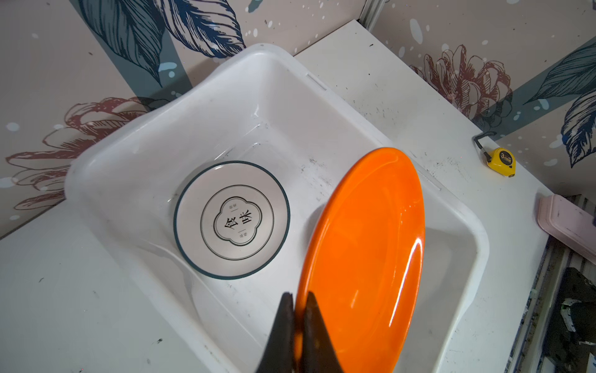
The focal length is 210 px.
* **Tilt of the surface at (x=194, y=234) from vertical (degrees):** 72°
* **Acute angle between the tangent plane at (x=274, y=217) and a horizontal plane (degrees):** 12°
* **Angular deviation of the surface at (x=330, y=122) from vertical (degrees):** 2°
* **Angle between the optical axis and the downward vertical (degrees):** 23°
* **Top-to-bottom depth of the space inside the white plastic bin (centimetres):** 14.4 centimeters
